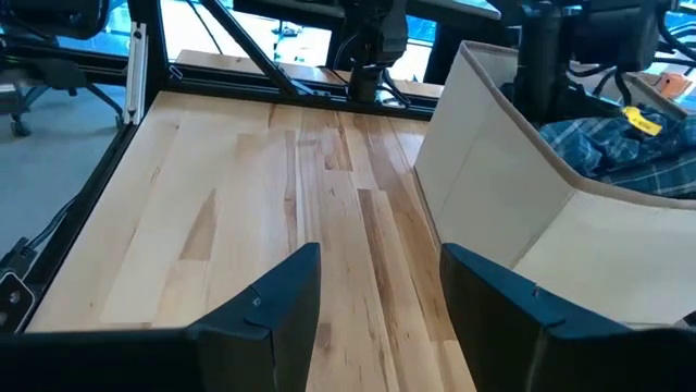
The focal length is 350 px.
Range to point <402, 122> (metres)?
Approx. 0.711 m.

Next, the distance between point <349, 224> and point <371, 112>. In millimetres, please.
Approx. 316 mm.

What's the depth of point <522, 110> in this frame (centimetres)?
Approx. 41.5 cm.

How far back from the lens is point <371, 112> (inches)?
Approx. 27.8 in.

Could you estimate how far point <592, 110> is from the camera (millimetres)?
Approx. 388 mm.

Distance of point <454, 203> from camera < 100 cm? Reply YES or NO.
YES.

